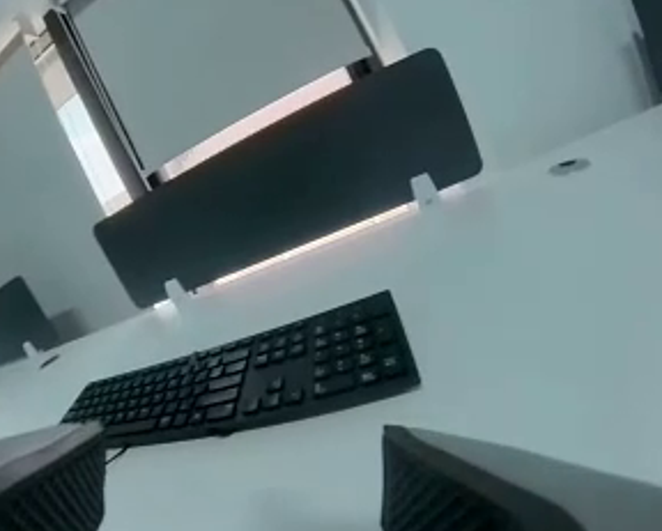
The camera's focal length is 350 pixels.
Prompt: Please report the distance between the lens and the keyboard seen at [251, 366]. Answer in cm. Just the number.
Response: 31.7

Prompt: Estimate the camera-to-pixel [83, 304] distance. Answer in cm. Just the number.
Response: 93.8

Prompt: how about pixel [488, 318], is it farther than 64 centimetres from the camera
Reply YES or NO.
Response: NO

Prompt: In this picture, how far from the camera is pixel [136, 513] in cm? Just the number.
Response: 19.7

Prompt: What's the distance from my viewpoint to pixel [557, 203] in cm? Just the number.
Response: 40.9

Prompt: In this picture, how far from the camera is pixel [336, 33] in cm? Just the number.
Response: 74.3

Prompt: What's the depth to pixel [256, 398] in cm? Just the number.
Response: 26.9

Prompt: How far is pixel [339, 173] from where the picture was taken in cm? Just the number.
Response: 60.1

